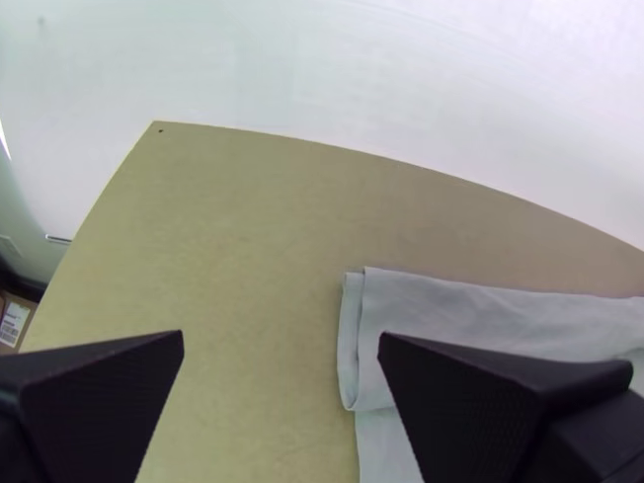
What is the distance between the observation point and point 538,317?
0.340 meters

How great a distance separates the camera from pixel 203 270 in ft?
1.021

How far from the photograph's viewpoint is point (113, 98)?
1.406ft

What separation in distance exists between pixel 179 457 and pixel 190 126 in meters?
0.421

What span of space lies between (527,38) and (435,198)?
27.3 cm

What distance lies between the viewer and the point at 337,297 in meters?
0.322

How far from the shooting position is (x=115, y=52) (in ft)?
1.216

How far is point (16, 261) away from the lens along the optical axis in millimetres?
859

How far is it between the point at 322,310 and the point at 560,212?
1.781 ft

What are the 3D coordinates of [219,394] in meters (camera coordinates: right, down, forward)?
(-0.079, 0.122, 0.243)

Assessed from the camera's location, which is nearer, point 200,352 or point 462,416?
point 462,416

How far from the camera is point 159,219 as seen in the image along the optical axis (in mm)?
337

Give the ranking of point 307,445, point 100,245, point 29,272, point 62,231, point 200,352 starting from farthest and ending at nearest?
point 29,272, point 62,231, point 100,245, point 200,352, point 307,445

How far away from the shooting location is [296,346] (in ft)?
0.930

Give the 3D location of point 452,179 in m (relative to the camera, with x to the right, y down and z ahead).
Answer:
(0.198, -0.094, 0.483)

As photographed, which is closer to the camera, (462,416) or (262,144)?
(462,416)

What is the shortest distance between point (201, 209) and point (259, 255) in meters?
0.088

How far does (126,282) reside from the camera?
0.285 metres

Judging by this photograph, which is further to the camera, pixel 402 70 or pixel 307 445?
pixel 402 70

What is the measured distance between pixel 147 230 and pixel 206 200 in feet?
0.249

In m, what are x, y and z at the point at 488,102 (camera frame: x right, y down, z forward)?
(0.243, -0.199, 0.420)

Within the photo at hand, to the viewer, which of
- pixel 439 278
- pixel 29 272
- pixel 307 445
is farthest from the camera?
pixel 29 272

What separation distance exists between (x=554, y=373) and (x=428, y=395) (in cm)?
3.5
